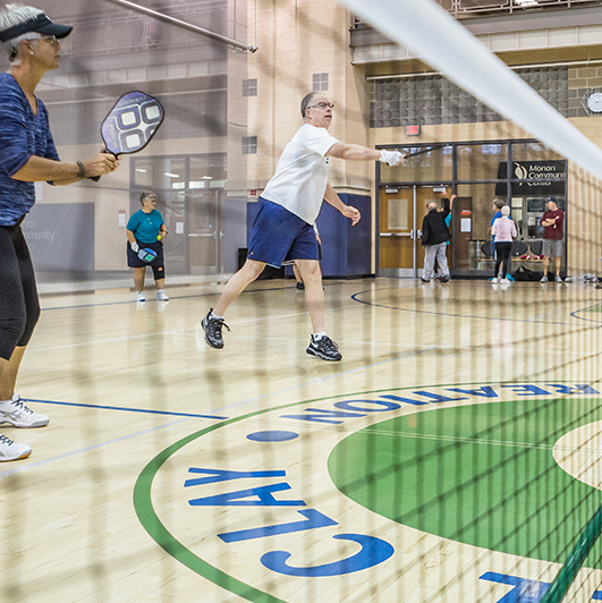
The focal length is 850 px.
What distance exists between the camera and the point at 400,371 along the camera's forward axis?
15.3 feet

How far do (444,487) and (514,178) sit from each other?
14836 mm

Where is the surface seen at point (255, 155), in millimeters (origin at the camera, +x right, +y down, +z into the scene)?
(-883, -2842, 16467)

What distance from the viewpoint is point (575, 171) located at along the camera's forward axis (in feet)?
49.8

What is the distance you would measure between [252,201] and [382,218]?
3.16 meters

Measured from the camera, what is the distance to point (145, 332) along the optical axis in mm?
6715

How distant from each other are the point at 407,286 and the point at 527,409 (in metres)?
10.5

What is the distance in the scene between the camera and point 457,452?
114 inches

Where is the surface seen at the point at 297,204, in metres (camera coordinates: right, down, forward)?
(-0.02, -0.58, 5.09)

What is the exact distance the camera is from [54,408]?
3.69 metres

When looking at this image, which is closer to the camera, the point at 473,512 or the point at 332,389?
the point at 473,512

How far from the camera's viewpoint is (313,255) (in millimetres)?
5199

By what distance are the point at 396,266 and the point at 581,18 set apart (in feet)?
20.6

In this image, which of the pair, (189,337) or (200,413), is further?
(189,337)

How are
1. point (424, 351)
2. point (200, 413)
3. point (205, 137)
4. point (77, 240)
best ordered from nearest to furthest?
point (200, 413), point (424, 351), point (77, 240), point (205, 137)

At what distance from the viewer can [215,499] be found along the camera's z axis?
2.36 metres

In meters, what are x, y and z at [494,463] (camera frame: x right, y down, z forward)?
(0.63, 0.52, 2.74)

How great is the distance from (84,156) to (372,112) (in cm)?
685

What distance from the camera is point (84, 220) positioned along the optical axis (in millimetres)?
13236

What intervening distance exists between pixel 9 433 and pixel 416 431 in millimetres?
1524

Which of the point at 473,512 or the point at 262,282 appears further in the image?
the point at 262,282

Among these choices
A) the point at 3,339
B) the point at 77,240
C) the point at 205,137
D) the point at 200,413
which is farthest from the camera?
the point at 205,137

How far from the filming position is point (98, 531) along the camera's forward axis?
211cm
